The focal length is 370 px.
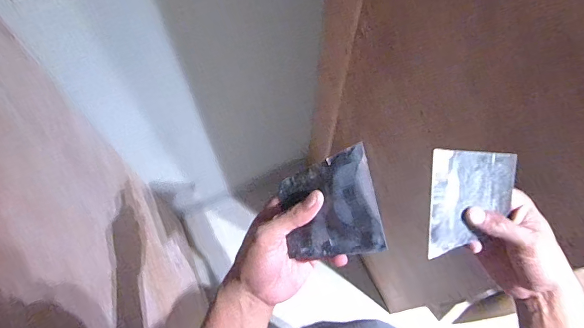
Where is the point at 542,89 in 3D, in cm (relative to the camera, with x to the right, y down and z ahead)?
(32.7, -9.7, 48.3)

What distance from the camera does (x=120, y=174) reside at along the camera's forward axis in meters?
0.95

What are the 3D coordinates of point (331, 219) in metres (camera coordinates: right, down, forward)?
(0.037, 0.053, 0.348)

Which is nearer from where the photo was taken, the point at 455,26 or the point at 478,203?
the point at 478,203

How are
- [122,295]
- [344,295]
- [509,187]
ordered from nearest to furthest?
[509,187], [122,295], [344,295]

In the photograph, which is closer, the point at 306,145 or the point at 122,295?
the point at 122,295

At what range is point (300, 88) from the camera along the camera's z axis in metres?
1.19

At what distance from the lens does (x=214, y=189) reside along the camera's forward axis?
1.57 meters

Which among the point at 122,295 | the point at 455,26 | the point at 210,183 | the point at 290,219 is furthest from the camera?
the point at 210,183

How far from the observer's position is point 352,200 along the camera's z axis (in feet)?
1.11

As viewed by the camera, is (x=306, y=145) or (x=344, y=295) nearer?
(x=306, y=145)

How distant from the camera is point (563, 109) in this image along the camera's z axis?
472 mm

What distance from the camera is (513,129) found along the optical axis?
54.8 cm

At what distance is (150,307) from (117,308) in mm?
171

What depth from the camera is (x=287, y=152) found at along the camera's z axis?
1.37 metres

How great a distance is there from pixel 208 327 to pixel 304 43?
33.51 inches

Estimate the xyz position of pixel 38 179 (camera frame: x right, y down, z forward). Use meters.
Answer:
(-0.358, 0.022, 0.523)

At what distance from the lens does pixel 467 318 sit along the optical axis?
138.0 cm

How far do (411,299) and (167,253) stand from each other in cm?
79.9

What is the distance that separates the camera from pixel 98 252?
625mm

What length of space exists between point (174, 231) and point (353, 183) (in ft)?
4.00

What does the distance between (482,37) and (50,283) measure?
649 mm

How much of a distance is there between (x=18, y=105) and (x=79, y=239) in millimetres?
219
